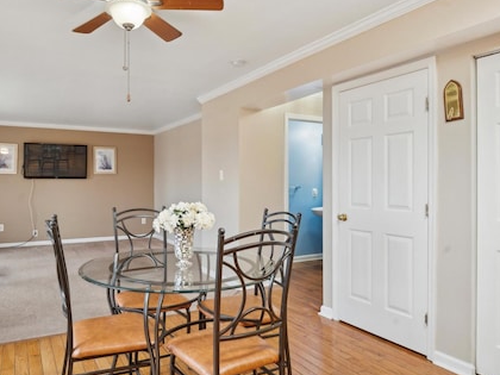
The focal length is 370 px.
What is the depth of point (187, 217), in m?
2.086
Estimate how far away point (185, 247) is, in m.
2.160
